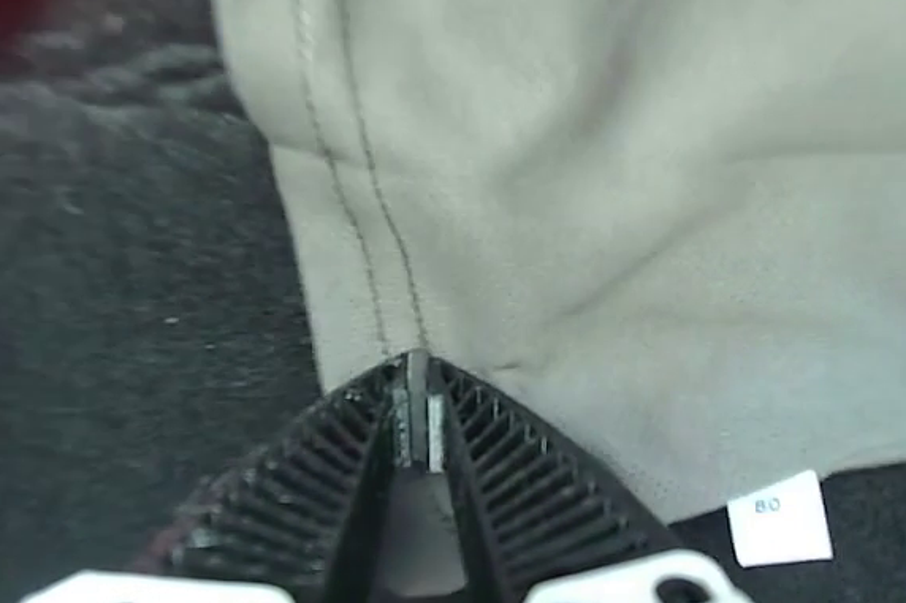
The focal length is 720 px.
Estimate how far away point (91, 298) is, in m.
0.147
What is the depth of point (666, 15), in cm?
13.5
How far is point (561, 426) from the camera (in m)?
0.147
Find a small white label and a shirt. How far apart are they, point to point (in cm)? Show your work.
Small white label: pixel (772, 515), depth ≈ 16.3 cm
Shirt: pixel (629, 214), depth ≈ 14.2 cm
Offset across the image ≈ 7.5 cm
Depth offset = 16.3 - 14.2 = 2.1 cm
Total distance = √(offset across the image² + depth offset²) = √(7.5² + 2.1²) = 7.8 cm
